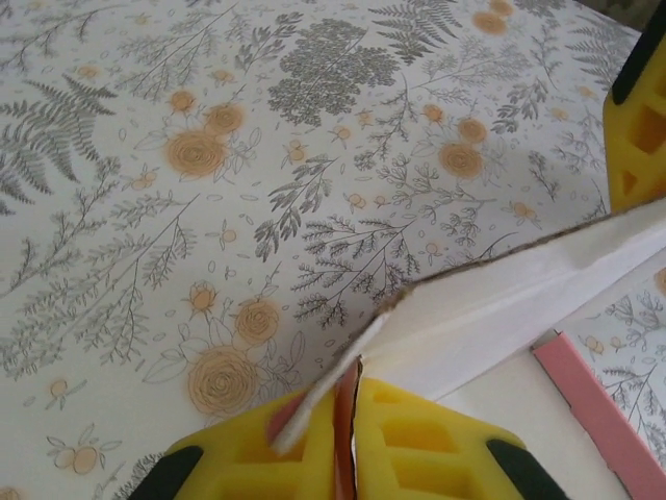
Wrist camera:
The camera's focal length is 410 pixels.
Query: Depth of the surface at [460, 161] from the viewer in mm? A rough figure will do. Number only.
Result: 352
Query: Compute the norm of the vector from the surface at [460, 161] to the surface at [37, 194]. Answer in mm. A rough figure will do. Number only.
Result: 324
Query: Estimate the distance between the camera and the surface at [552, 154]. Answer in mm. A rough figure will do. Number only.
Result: 374
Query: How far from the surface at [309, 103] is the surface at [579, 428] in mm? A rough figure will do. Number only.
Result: 318
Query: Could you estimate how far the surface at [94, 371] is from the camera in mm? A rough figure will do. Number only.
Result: 231
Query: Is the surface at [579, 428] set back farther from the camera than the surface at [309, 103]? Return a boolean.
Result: False
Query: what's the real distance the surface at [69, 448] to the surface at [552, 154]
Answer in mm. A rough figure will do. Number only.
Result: 425
